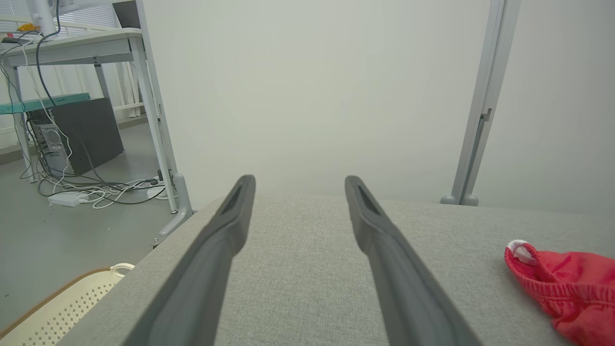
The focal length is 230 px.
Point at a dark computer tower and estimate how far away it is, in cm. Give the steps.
Position in the image: (84, 119)
Opposite edges: (67, 103), (87, 171)
Size in pixels = √((87 - 67)² + (171 - 103)²) = 71 px
Physical size ≈ 43.8 cm
Depth = focal length · physical size / size in pixels = 230 · 43.8 / 71 = 141.9 cm
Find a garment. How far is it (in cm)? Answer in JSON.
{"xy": [564, 277], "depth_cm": 23.3}
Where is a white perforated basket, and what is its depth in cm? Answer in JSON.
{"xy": [78, 301], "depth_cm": 51.6}
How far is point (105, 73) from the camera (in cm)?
253.3
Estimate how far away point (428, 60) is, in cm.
58.2
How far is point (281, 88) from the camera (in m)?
0.688
